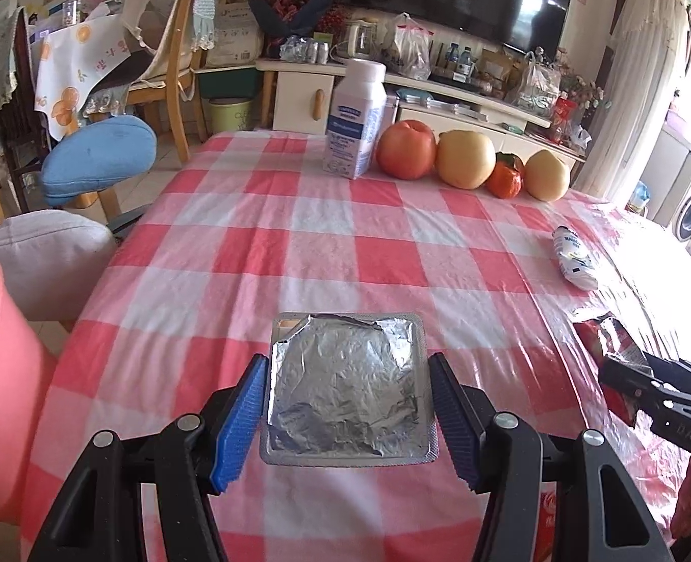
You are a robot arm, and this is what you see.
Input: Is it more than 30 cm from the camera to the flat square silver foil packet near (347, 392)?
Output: Nope
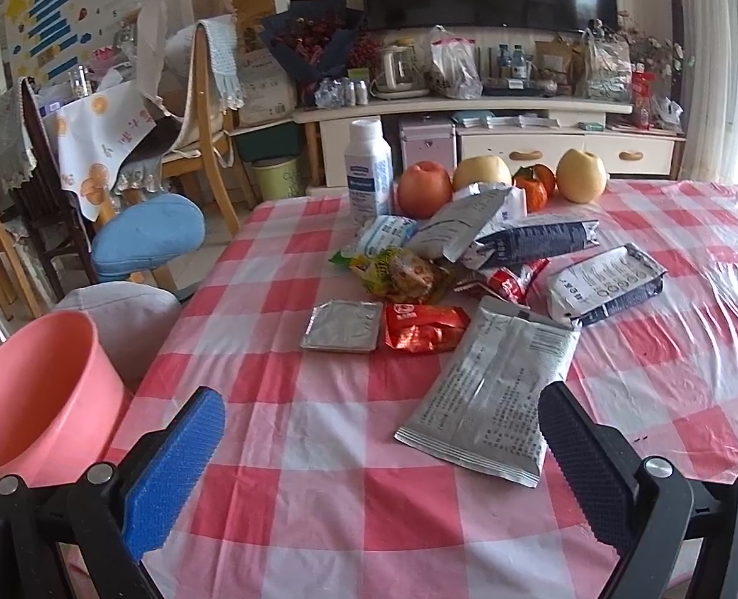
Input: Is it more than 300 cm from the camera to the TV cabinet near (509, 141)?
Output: Nope
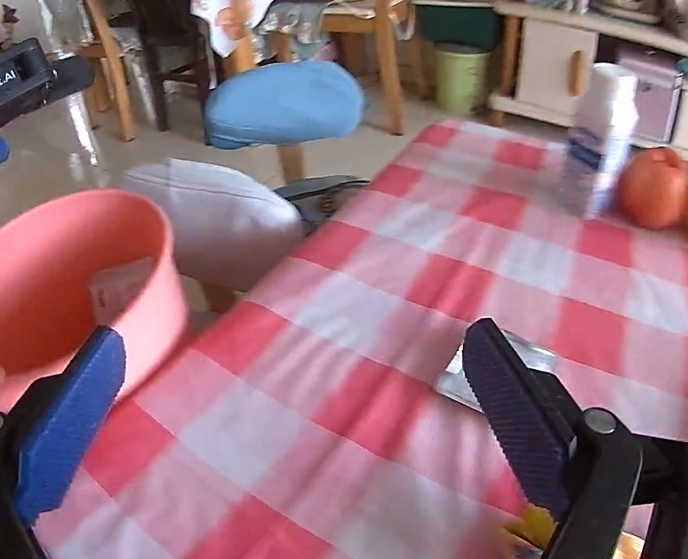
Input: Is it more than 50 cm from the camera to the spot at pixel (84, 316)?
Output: Nope
